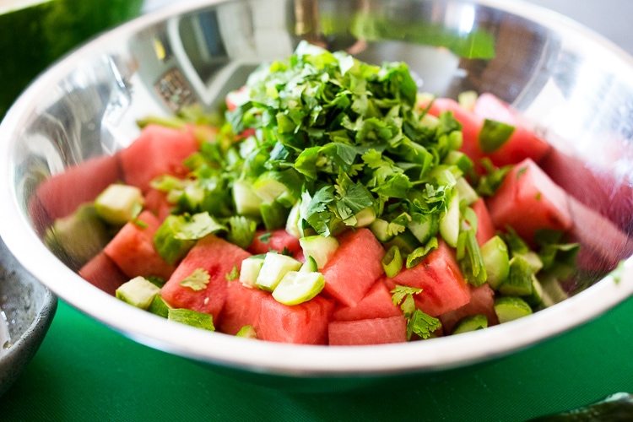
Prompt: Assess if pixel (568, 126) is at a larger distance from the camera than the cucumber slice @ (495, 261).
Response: Yes.

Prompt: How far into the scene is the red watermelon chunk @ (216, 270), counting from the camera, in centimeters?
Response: Somewhere near 36.6 centimeters.

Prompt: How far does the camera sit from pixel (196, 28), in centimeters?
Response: The camera is 46.2 centimeters from pixel (196, 28).

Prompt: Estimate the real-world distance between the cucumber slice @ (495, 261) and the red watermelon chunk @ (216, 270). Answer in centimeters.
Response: approx 11.9 centimeters

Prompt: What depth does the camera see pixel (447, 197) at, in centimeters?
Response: The depth is 35.2 centimeters.

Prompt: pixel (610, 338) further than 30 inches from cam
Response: No.

